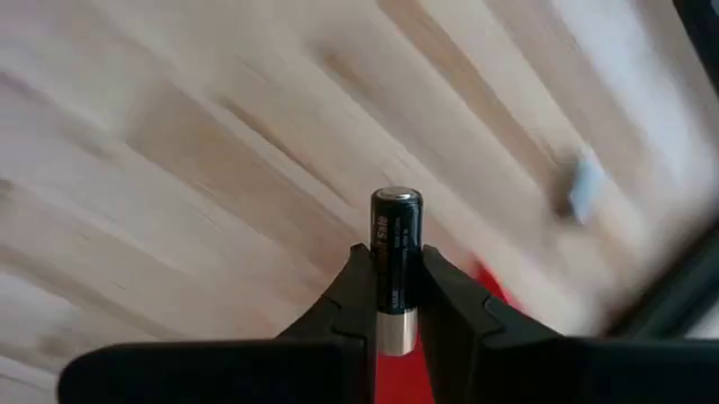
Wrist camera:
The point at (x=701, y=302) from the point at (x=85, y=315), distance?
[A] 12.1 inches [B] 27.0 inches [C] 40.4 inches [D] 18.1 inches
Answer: [D]
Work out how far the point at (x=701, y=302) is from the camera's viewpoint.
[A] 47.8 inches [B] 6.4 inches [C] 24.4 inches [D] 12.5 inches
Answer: [D]
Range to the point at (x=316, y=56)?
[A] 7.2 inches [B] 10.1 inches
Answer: [A]
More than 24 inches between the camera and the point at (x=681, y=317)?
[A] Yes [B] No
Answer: [B]
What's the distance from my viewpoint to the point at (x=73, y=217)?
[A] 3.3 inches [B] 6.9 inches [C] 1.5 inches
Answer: [B]
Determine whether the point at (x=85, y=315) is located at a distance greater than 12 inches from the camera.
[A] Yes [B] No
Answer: [B]
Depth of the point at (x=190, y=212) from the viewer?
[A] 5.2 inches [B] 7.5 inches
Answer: [B]
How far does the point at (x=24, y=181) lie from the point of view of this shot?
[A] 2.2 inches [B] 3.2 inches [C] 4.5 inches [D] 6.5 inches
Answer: [D]
